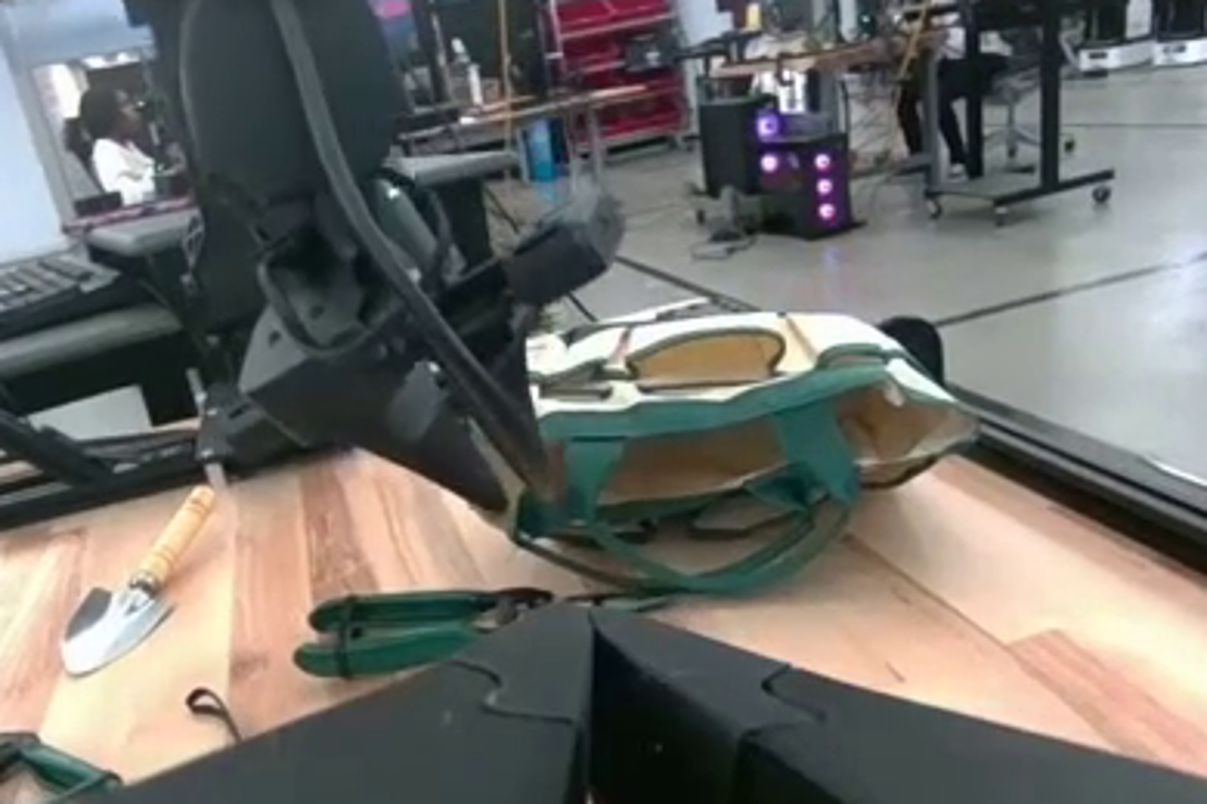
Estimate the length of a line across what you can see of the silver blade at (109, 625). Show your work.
Real span ≈ 6.0 cm
Edge pixels: (66, 669), (145, 590)
Span in the image = √((145 − 66)² + (669 − 590)²) = 112 px
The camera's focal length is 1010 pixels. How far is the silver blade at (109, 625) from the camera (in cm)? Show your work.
Distance = focal length × real span ÷ span in the image = 1010 × 6.0 ÷ 112 = 54.1 cm
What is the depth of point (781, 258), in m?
4.449
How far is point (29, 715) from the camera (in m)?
0.474
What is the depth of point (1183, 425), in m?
2.397
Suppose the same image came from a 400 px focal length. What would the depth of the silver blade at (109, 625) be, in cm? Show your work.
Distance = focal length × real span ÷ span in the image = 400 × 6.0 ÷ 112 = 21.4 cm
